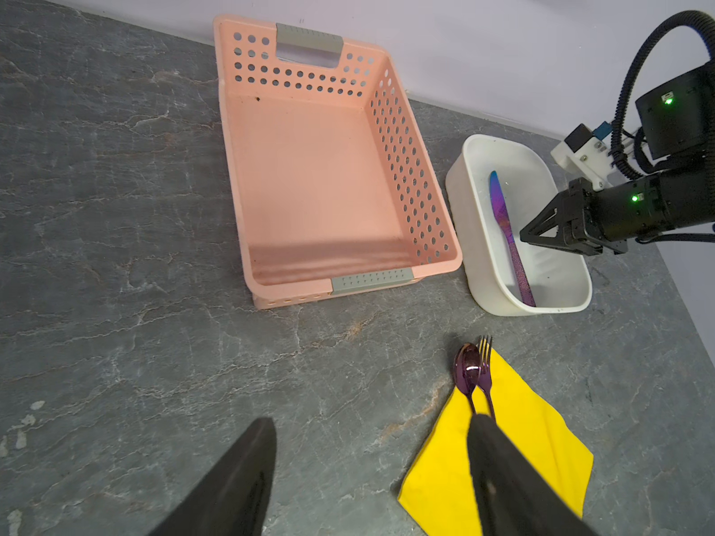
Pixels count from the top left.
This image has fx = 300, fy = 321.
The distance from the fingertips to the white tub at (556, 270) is 446 millimeters.
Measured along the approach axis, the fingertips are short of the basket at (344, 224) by 291 millimeters.
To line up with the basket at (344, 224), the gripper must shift left.
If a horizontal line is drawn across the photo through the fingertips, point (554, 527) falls below it.
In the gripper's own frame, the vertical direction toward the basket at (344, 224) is down.
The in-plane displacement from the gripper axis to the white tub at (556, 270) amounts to 282 millimeters to the right and 119 millimeters down.
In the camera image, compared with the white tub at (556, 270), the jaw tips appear lower.
